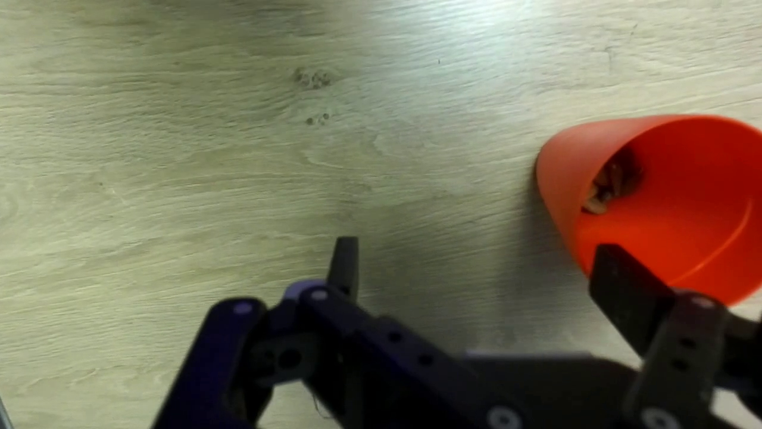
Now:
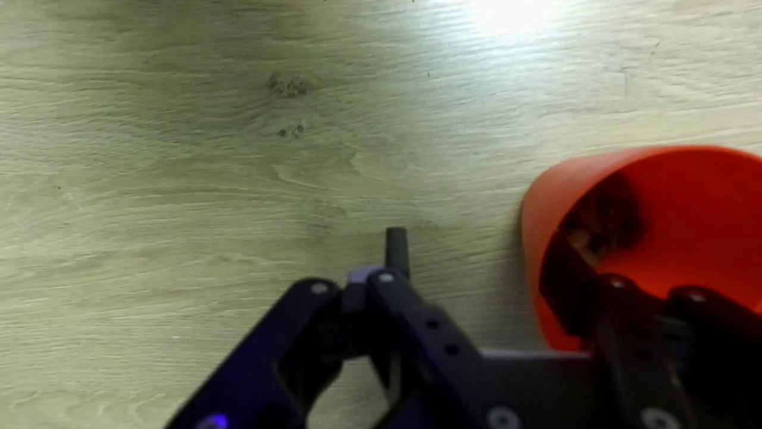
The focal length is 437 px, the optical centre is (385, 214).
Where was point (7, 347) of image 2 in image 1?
[63, 332]
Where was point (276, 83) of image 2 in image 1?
[301, 76]
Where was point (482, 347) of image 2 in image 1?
[495, 294]
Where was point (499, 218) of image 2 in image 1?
[507, 184]
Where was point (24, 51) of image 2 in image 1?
[55, 58]
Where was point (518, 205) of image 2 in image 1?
[523, 171]
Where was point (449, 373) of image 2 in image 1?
on the gripper
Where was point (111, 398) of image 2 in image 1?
[166, 369]
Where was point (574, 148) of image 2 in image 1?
[567, 119]
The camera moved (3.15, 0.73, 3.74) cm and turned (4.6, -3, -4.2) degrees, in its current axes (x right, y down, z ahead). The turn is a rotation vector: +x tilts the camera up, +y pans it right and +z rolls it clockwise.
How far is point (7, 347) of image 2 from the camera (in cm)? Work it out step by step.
In image 1: (63, 332)
Lens distortion: small
Corrected for the turn = (63, 332) rotated by (-4.6, 3, 4.2) degrees = (82, 342)
Disparity in x = 82 − 7 = 75 px
Pixels from centre = 82 − 385 = -303 px
Depth = (focal length × move right − pixels from centre × move ahead) / disparity = (437 × 3.15 − (-303) × 3.74) / 75 = (1376.55 − (-1133.22)) / 75 = 2509.77 / 75 = 33.5 cm
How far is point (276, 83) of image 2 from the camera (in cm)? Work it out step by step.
In image 1: (301, 76)
Lens distortion: small
Corrected for the turn = (301, 76) rotated by (-4.6, 3, 4.2) degrees = (335, 110)
Disparity in x = 335 − 276 = 59 px
Pixels from centre = 335 − 385 = -50 px
Depth = (focal length × move right − pixels from centre × move ahead) / disparity = (437 × 3.15 − (-50) × 3.74) / 59 = (1376.55 − (-187)) / 59 = 1563.55 / 59 = 26.5 cm
